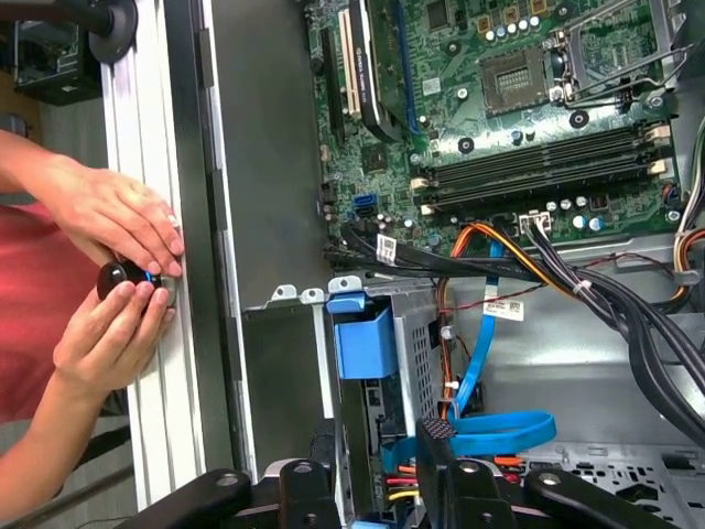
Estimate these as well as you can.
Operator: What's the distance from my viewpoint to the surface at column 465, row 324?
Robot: 332 mm
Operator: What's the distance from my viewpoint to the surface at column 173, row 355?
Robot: 468 mm
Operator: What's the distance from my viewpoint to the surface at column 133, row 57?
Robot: 494 mm
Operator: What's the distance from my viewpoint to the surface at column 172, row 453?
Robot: 467 mm
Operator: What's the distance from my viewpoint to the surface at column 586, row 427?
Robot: 303 mm
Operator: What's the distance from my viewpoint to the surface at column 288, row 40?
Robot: 338 mm
